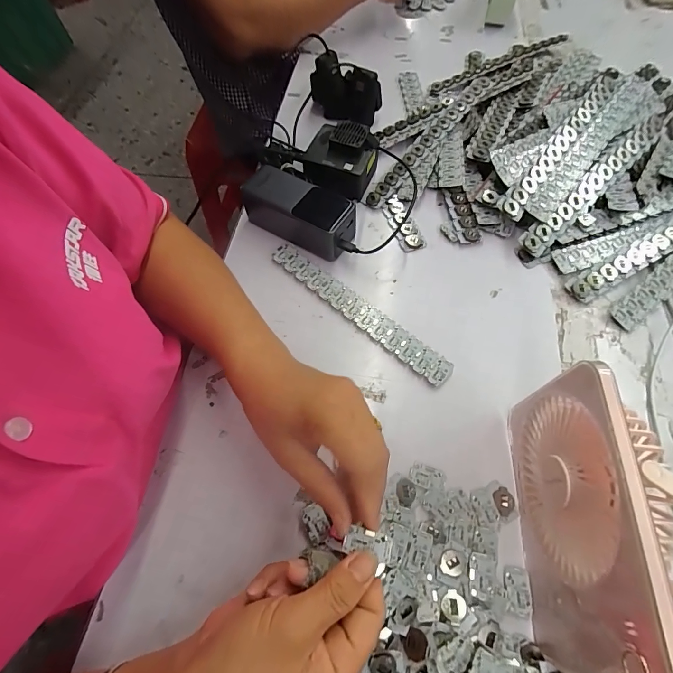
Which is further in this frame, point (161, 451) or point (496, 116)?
point (496, 116)

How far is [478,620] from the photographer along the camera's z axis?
26.3cm

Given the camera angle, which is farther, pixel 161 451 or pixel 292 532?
pixel 161 451

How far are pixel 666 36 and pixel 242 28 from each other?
2.249 feet

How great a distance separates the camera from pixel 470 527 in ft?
0.971

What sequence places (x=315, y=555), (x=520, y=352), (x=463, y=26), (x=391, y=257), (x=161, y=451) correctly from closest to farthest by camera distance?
(x=315, y=555) → (x=161, y=451) → (x=520, y=352) → (x=391, y=257) → (x=463, y=26)

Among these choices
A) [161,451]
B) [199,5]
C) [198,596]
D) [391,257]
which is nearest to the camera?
[198,596]

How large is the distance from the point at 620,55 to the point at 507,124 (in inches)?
13.49

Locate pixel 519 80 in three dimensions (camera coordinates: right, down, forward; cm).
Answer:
(25.1, -35.0, 50.6)

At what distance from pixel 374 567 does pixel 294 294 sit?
271mm

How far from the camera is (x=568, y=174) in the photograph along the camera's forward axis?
422mm

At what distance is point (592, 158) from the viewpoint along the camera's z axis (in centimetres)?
43.0

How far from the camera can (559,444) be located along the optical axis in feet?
0.848

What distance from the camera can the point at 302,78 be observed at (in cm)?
58.4

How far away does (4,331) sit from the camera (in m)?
0.174

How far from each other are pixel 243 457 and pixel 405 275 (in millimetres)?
253

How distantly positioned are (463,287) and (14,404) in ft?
1.250

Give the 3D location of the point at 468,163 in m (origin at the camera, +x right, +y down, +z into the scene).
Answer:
(0.166, -0.216, 0.463)

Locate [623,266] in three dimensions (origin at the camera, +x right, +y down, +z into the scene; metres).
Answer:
(0.304, -0.074, 0.391)

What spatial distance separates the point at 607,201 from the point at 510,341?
20.2cm

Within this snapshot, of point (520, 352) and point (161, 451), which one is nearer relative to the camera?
point (161, 451)

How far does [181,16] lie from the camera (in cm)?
63.3

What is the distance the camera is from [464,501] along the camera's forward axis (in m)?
0.306
